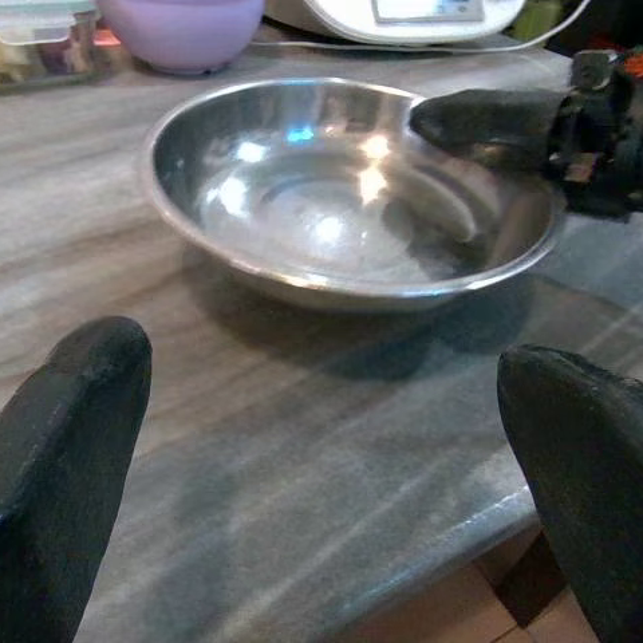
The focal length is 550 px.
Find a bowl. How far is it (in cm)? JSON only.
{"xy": [303, 181], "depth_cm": 26.2}
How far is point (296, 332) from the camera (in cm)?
20.0
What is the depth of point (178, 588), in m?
0.132
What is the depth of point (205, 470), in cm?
15.6
